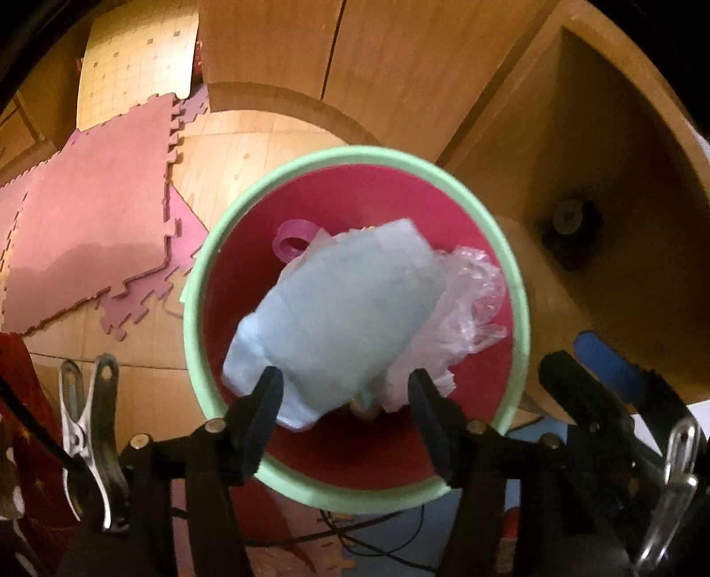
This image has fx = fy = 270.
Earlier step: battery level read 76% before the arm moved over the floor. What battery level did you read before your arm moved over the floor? The battery level was 76%.
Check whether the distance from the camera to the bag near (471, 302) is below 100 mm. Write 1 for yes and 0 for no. 0
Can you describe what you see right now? I'm looking down past my black gripper fingers into a round bin with a pale green rim, which holds a light blue cloth-like item and some crumpled clear plastic, with cupboards and interlocking mats around it.
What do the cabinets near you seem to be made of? They seem to be made of wood.
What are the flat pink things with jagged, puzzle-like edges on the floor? Interlocking floor mats
